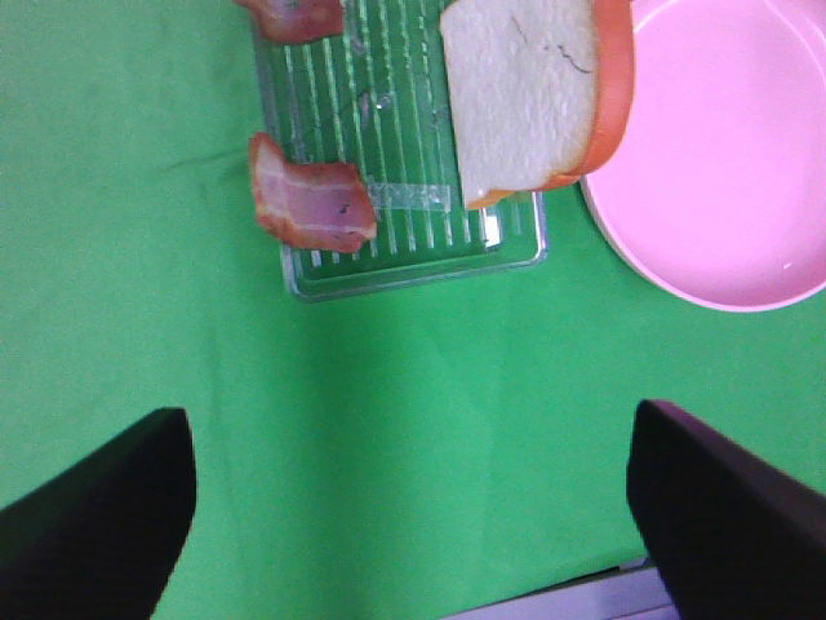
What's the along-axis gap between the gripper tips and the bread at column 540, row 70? 18.2 cm.
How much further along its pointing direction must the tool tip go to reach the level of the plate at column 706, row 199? 27.9 cm.
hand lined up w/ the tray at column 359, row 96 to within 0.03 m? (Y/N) N.
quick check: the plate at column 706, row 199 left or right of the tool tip Right.
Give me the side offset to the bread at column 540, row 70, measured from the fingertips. Right by 5.8 cm.
